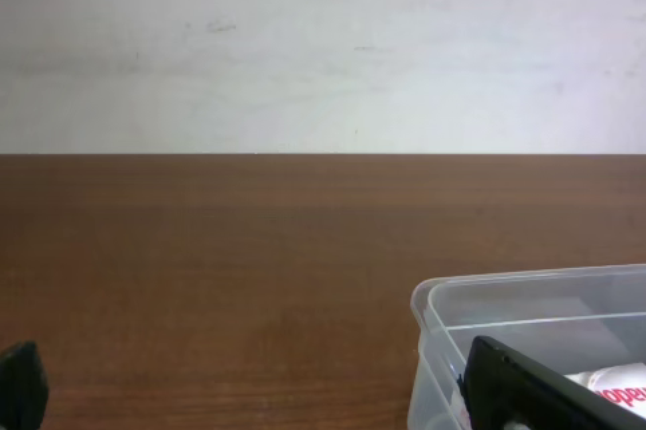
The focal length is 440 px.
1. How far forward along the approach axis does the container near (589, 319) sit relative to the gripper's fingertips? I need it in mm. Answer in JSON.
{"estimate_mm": 128}
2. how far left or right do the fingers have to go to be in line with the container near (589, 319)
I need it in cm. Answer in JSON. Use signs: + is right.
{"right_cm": 19.3}
